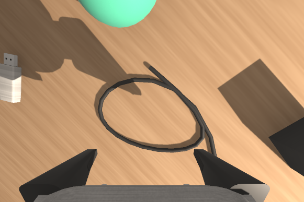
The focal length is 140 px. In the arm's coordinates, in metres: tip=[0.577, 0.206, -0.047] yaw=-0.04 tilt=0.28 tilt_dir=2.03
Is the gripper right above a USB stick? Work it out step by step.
USB stick: at (10, 79)
Spot straight below the gripper: (151, 133)
Offset right in the picture ≈ -0.154 m
Offset up in the picture ≈ 0.058 m
Picture right, in the arm's axes = (cos(yaw), sin(yaw)) = (cos(-0.04), sin(-0.04)) = (0.999, -0.040)
Picture up, in the arm's axes = (-sin(yaw), cos(yaw)) = (0.040, 0.999)
Move = offset right × picture right + offset up × picture up = -0.154 × (0.999, -0.040) + 0.058 × (0.040, 0.999) = (-0.152, 0.064) m
Target = tip + move = (0.577, 0.206) + (-0.152, 0.064) = (0.425, 0.270) m
Distance to move = √((-0.152)² + 0.064²) = 0.165 m
Lined up (within 0.02 m)? 0.165 ≥ 0.02, so no
